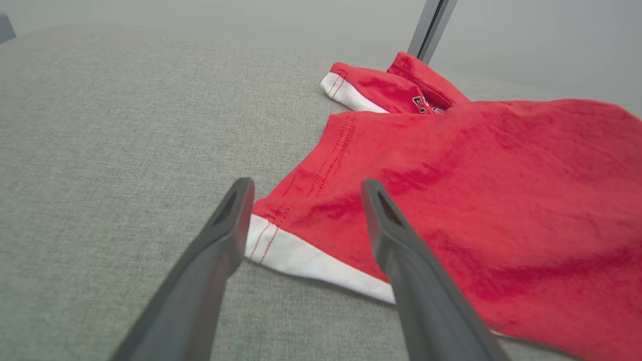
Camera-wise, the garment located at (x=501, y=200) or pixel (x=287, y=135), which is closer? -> The garment located at (x=501, y=200).
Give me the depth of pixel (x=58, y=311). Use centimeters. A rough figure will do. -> 11 cm.
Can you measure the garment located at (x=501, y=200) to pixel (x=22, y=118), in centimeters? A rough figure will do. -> 32 cm.
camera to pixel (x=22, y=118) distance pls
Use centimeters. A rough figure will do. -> 19 cm.
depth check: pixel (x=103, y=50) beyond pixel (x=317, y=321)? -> Yes.
